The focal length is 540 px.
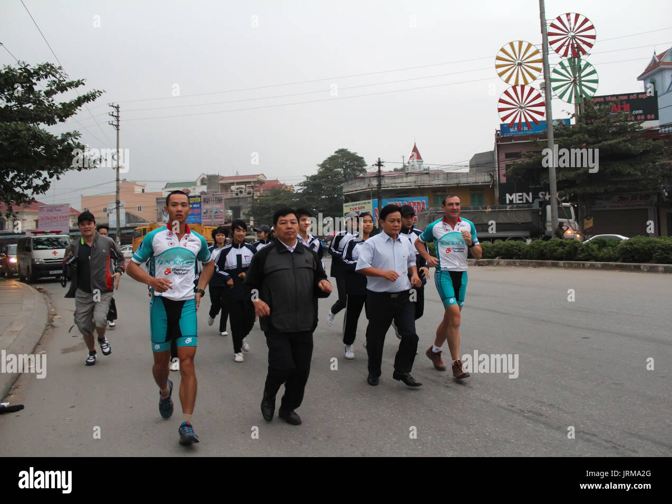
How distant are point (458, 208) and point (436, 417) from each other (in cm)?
227

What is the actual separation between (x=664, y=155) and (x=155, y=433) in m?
33.9

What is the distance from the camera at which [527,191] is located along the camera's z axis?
38.1 metres

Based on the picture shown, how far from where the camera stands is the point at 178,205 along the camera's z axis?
4216 mm

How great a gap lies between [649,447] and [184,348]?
3323 millimetres

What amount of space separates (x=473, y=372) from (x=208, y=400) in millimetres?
2727

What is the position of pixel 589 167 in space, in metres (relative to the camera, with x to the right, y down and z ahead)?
(14.65, -4.89, 31.21)

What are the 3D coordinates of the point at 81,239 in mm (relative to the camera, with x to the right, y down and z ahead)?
(-3339, -169, 7082)

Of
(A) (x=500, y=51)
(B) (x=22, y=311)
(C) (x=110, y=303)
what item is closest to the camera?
(C) (x=110, y=303)

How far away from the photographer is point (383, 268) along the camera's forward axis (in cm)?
527

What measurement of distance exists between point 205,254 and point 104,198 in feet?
262

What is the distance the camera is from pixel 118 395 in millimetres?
5448

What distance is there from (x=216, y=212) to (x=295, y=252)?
56298mm

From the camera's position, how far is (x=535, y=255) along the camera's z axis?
19.7 meters

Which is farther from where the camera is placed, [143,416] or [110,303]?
[110,303]

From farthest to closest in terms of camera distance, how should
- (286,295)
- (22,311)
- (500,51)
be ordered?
(500,51)
(22,311)
(286,295)

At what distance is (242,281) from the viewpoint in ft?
23.0

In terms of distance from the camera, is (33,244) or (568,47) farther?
(568,47)

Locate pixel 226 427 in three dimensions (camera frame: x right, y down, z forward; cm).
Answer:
(-88, 141, 433)

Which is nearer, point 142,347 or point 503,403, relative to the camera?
point 503,403

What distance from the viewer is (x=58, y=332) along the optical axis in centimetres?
965

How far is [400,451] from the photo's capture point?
146 inches

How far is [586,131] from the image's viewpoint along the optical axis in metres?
31.7
